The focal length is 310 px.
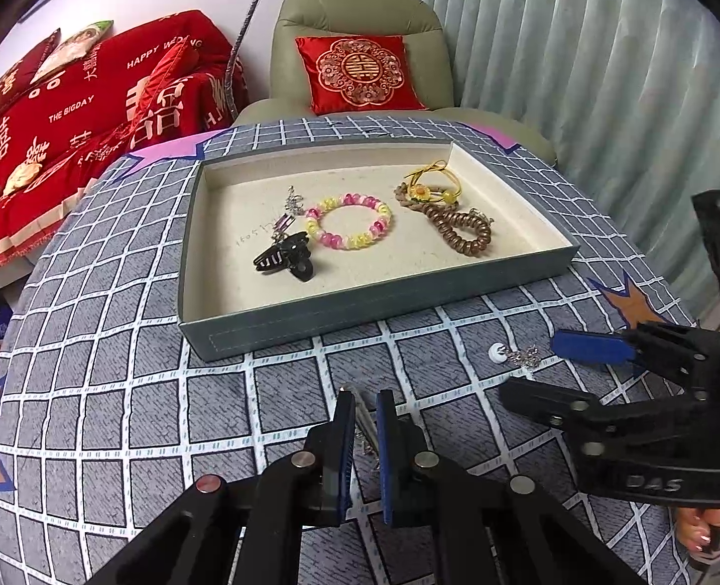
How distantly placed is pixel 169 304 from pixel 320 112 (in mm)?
953

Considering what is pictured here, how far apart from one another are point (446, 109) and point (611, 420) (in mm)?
1280

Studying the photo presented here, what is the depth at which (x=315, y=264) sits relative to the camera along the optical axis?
0.206 metres

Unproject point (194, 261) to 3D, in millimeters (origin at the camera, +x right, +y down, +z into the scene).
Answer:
(-108, -22, 179)

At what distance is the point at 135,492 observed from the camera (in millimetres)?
97

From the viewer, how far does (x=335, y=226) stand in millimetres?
235

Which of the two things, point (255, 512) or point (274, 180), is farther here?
point (274, 180)

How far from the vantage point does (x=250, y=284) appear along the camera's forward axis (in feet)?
0.624

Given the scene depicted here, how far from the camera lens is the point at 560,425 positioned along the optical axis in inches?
3.99

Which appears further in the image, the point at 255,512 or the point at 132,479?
the point at 132,479

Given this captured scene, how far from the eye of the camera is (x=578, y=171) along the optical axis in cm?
73.0

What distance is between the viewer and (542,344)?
0.177 metres

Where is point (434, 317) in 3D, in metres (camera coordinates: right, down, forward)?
(0.046, 0.015, 0.186)

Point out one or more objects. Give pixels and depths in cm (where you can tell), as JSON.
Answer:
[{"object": "white grid", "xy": [114, 388], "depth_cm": 13.3}, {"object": "slim silver hair clip", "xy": [366, 421], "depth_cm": 13.4}, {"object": "brown coil hair tie", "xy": [458, 229]}]

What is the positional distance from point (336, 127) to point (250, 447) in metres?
0.452

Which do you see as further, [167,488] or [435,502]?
[167,488]

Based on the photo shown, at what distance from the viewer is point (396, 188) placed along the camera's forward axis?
288 millimetres

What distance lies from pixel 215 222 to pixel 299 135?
0.237 metres
